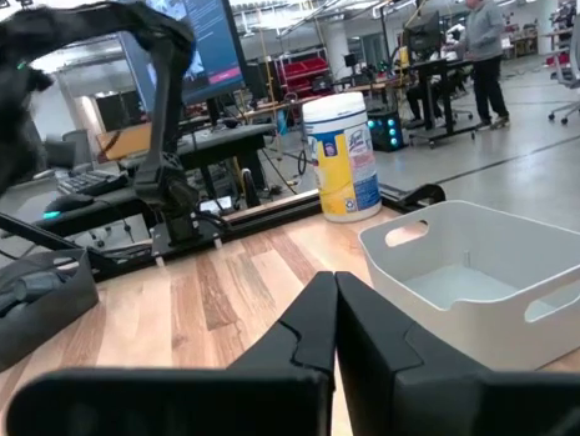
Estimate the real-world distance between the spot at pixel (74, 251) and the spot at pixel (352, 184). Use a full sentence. In the real scene, the spot at pixel (74, 251) and the spot at pixel (352, 184) are separated by 45.9 centimeters, point to point.
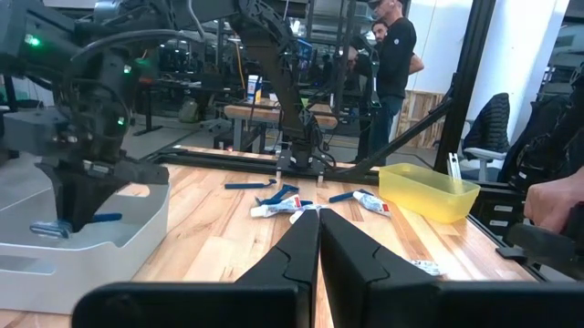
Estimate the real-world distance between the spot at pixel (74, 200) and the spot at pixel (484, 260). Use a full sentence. In the real scene, the spot at pixel (74, 200) and the spot at pixel (484, 260) are separated by 58.9 centimeters, point to point.
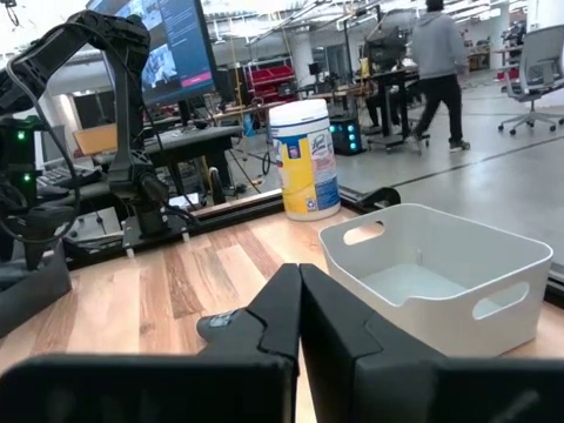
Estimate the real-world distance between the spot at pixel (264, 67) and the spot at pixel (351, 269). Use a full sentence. In the real scene, the spot at pixel (264, 67) and the spot at pixel (351, 269) are separated by 435.3 centimeters, point to point.
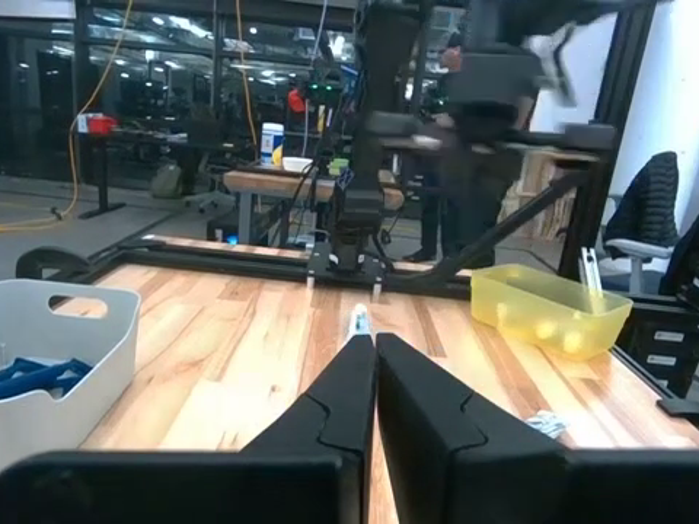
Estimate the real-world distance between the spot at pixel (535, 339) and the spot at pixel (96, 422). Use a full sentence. In the real scene, the spot at pixel (535, 339) and the spot at pixel (96, 422) are separated by 53.8 centimeters, point to point.
